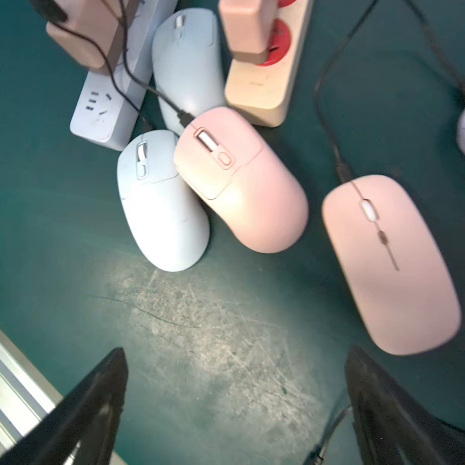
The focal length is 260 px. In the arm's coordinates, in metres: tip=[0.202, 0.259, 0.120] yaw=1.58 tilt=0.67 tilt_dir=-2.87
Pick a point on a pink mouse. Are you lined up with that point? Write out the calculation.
Pink mouse: pixel (241, 181)
Spot straight below the gripper: (260, 320)
Gap right in the image ≈ -0.008 m
Gap up in the image ≈ 0.092 m
Image right, in the arm's axes = (cos(yaw), sin(yaw)) = (cos(1.58), sin(1.58)) = (-0.009, 1.000)
Image up, in the arm's axes = (-sin(yaw), cos(yaw)) = (-1.000, -0.009)
Move = gap right × image right + gap up × image up = -0.008 × (-0.009, 1.000) + 0.092 × (-1.000, -0.009) = (-0.092, -0.009) m
New position = tip + move = (0.202, 0.259) + (-0.092, -0.009) = (0.110, 0.250) m
Distance to move = √((-0.092)² + (-0.009)²) = 0.092 m
Lined up (within 0.02 m)? 0.092 ≥ 0.02, so no
